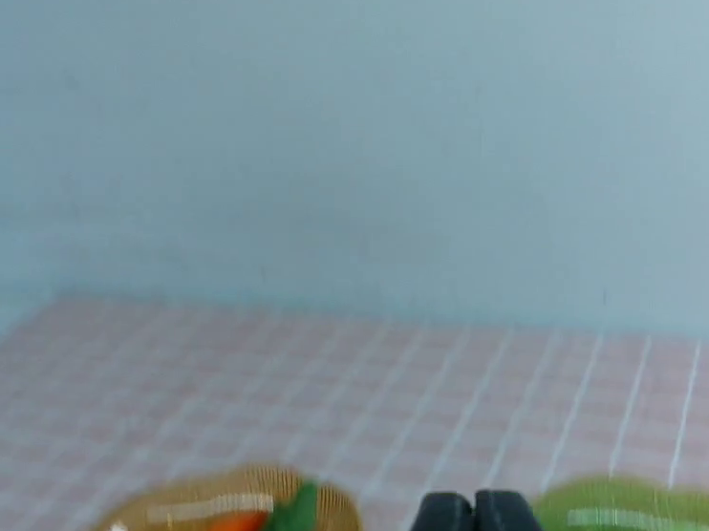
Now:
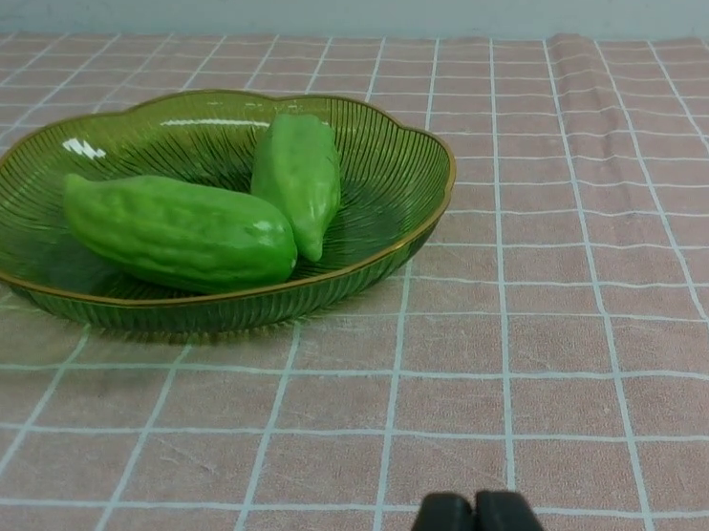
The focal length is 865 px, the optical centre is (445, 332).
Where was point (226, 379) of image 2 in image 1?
out of view
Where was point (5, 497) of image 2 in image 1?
out of view
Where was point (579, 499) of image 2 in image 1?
out of view
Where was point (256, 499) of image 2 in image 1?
out of view
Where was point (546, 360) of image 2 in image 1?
out of view
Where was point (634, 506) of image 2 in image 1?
out of view
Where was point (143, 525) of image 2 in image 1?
out of view
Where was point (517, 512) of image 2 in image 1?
on the gripper
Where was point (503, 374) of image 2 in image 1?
out of view
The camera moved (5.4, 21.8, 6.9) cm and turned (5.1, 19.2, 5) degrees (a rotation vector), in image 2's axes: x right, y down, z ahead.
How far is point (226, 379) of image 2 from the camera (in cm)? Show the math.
In image 1: out of view, so can't triangulate
Depth ≈ 37.5 cm
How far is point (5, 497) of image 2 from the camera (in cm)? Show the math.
In image 1: out of view, so can't triangulate
Depth ≈ 31.8 cm
